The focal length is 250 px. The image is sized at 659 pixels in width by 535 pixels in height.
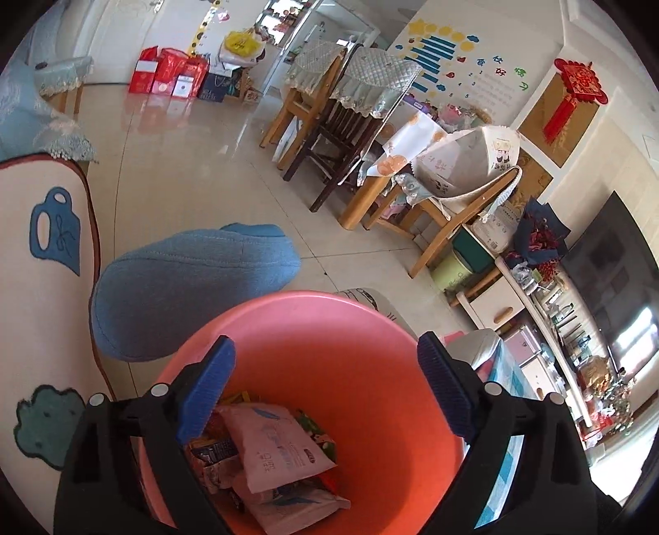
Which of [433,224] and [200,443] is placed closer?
[200,443]

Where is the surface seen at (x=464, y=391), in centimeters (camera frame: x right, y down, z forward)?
(4.5, 4.0, 6.6)

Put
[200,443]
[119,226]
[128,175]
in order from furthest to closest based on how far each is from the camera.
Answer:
[128,175] > [119,226] > [200,443]

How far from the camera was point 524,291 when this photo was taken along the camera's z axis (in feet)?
3.690

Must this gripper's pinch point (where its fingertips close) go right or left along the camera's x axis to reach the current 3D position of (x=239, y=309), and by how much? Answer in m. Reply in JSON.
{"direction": "left", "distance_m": 0.051}

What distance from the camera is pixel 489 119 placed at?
1.255 metres

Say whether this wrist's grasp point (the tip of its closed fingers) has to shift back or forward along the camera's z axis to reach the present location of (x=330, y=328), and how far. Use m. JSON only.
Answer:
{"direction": "forward", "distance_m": 0.073}

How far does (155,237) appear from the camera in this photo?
0.734m

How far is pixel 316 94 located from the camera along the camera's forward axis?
1.195 m

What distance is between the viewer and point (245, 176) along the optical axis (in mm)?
1303

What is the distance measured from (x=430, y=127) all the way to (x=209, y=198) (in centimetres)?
109.6

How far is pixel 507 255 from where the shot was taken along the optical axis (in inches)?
49.64

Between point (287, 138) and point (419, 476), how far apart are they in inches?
71.97

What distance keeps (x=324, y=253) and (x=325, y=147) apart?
650mm

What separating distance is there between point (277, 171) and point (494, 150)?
129.0cm

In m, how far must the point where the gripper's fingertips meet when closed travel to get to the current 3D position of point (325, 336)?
0.079

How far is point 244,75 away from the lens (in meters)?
2.179

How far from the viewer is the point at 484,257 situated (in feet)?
4.409

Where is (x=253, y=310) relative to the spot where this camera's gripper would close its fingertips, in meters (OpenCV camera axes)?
(-0.044, -0.009, 0.019)

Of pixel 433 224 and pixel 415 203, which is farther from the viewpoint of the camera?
pixel 433 224

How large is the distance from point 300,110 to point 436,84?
124.1 centimetres

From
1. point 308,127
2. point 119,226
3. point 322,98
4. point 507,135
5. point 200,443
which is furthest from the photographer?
point 308,127

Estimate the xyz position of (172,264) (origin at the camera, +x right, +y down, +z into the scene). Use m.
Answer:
(-0.127, -0.004, 0.183)

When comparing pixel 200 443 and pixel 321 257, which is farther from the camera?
pixel 321 257

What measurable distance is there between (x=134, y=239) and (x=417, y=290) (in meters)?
1.396

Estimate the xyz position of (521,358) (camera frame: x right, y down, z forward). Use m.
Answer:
(1.167, 0.536, 1.095)

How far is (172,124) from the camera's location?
4.427 ft
